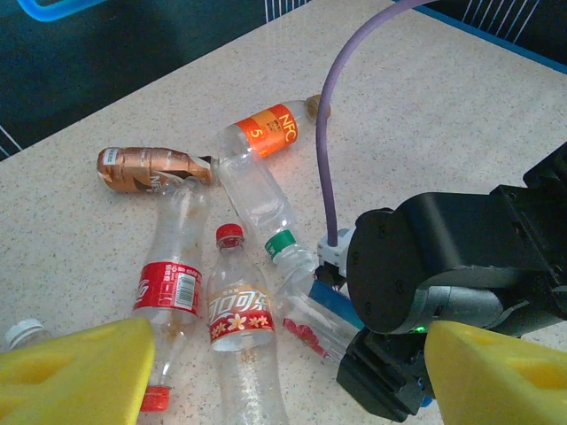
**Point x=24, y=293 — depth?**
Around 39.0 centimetres

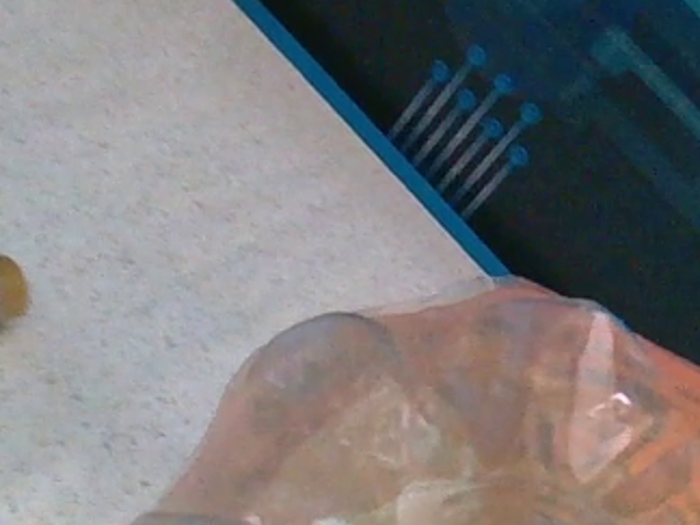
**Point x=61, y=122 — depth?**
Around 66.1 centimetres

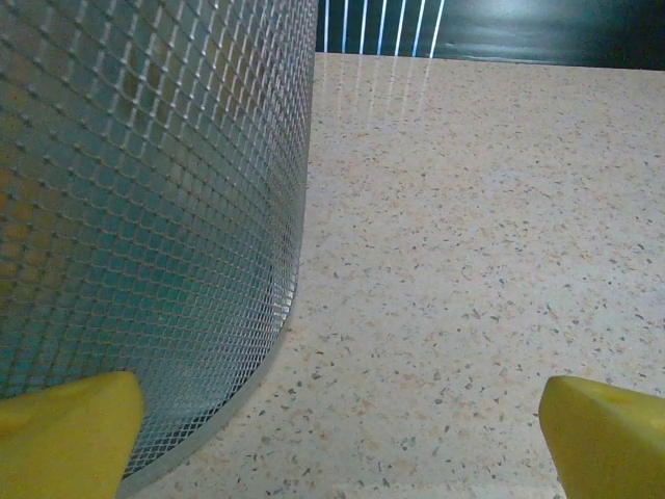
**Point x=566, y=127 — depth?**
Around 33.7 centimetres

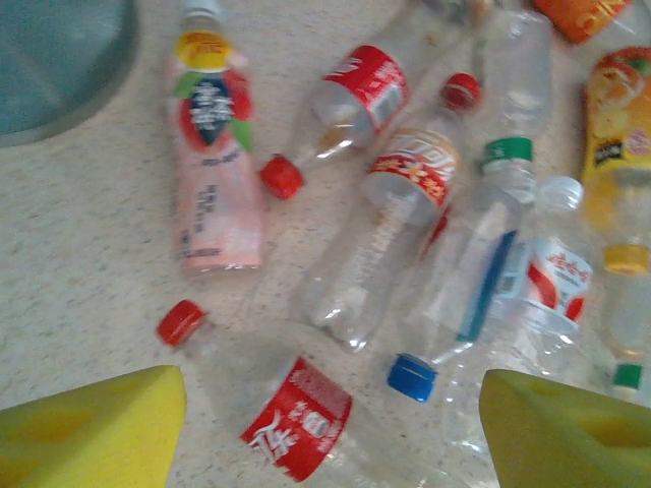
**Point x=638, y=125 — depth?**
Around 32.9 centimetres

